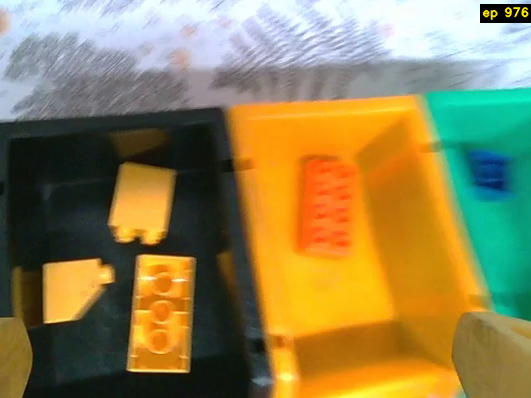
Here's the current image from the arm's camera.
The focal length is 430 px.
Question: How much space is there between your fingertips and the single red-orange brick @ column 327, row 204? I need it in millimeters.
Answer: ~204 millimetres

